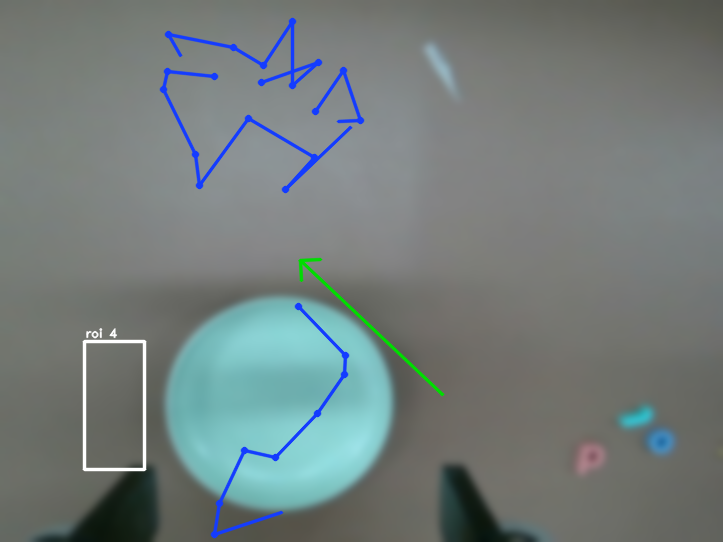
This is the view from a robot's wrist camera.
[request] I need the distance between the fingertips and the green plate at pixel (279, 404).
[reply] Approx. 28.5 cm.
